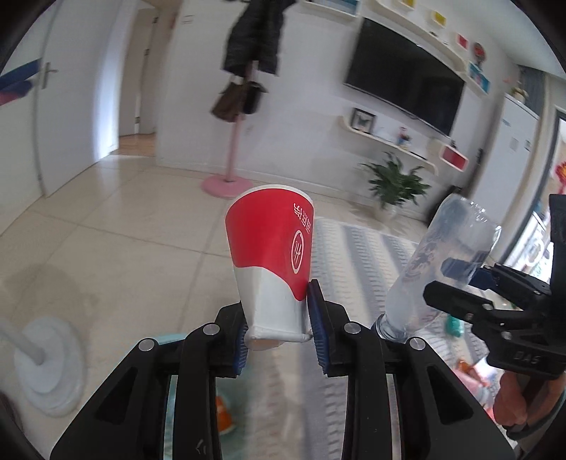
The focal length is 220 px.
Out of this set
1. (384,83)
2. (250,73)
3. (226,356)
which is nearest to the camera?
(226,356)

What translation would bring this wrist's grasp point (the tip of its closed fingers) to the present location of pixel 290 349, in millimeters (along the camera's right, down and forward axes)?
(10, 108, 113)

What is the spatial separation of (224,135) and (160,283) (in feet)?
3.976

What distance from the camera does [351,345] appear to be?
0.069 m

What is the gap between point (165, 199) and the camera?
3.907 ft

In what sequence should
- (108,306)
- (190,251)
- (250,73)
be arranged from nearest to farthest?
(108,306)
(190,251)
(250,73)

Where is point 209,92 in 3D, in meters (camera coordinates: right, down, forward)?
(-0.534, -1.035, 1.284)

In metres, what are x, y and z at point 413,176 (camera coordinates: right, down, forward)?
(0.969, -0.429, 1.370)

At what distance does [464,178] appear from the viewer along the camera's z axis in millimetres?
1615

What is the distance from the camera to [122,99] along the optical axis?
195.4cm

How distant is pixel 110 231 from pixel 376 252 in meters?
1.149

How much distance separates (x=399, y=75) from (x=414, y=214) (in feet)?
4.325

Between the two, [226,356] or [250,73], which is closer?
[226,356]

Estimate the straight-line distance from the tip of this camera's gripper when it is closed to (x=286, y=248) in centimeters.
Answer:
3.9

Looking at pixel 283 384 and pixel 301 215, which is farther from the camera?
pixel 283 384

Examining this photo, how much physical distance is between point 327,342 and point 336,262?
1.150ft

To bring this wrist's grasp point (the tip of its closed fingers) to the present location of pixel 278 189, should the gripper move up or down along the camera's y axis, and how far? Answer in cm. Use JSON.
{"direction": "up", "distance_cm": 5.9}

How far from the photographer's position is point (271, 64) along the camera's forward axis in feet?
2.963

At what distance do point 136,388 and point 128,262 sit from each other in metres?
0.921

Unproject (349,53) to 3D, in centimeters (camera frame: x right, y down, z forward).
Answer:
(48.2, -130.7, 111.2)

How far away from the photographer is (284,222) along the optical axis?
0.108m

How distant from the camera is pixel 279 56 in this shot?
3.771 feet

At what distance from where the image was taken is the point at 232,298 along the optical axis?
75.8 cm

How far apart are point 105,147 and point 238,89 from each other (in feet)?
5.440

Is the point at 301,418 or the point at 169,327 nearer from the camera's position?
the point at 301,418

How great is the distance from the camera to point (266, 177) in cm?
168.0

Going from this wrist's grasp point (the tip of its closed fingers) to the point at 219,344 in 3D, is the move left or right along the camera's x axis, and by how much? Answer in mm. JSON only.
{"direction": "left", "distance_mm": 24}
